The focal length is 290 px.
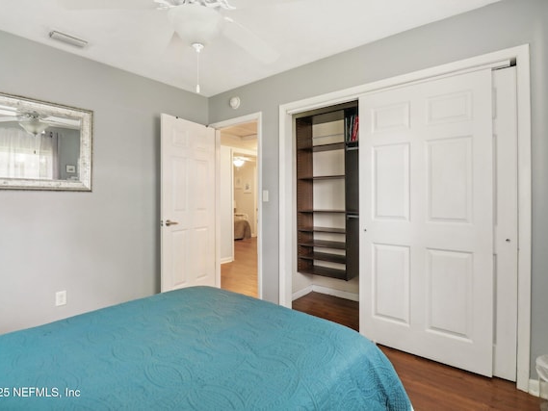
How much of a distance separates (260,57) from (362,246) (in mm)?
1679

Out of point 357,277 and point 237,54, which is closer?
point 237,54

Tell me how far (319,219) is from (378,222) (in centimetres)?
139

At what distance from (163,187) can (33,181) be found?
1016mm

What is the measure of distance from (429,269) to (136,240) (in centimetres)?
272

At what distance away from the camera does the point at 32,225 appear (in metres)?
2.35

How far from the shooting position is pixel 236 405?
75 centimetres

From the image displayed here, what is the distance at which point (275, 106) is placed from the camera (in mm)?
2963

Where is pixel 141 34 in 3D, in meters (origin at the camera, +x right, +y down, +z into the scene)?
(-1.02, -1.32, 2.23)

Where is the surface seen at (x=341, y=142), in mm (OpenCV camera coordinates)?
(776, -717, 3249)

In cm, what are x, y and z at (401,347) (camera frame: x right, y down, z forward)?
(101, 113, 223)

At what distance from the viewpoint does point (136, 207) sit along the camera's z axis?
300 cm

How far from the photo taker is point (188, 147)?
326 cm

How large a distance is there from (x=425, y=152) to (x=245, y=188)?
291 inches

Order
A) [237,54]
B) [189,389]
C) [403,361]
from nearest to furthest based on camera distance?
1. [189,389]
2. [403,361]
3. [237,54]

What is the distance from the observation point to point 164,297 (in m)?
1.61

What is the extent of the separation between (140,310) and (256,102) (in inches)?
95.3

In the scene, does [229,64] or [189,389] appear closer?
[189,389]

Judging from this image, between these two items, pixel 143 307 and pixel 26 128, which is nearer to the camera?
pixel 143 307

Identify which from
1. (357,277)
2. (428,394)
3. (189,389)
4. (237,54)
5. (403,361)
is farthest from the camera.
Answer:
(357,277)

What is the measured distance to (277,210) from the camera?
296 centimetres

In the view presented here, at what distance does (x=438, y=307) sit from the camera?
2052mm

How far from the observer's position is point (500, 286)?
182cm
